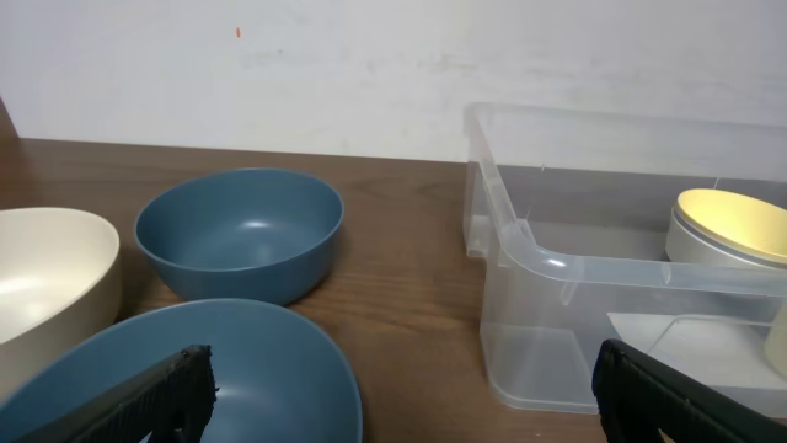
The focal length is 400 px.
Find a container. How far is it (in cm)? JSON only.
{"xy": [581, 176], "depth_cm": 44.1}
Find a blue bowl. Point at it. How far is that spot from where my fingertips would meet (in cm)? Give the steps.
Where the fingertips would meet: at (392, 363), depth ≈ 9.5 cm
Blue bowl: at (236, 231), depth ≈ 40.1 cm
Ahead = object depth - fingertip depth = 40.1 - 9.5 = 30.6 cm
Right of the fingertips ≈ -16.0 cm
Down from the fingertips ≈ -2.4 cm
Distance = √(ahead² + right² + down²) = √(30.6² + (-16.0)² + (-2.4)²) = 34.6 cm
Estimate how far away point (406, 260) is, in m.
0.396
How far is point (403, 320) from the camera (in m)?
0.328
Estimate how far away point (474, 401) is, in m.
0.268
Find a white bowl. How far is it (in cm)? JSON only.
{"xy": [58, 241], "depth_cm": 33.3}
